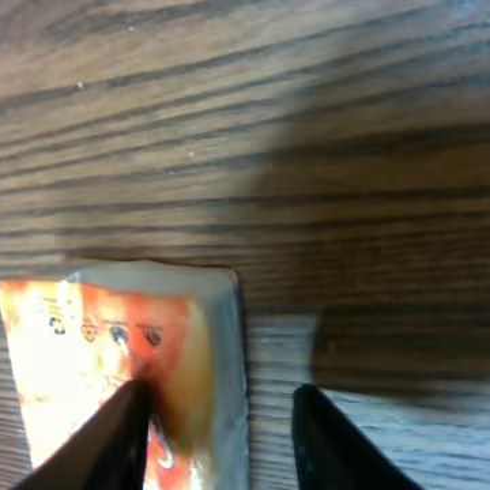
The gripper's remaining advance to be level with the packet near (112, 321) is 5 millimetres.
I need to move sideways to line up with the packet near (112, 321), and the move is 23 millimetres to the left.
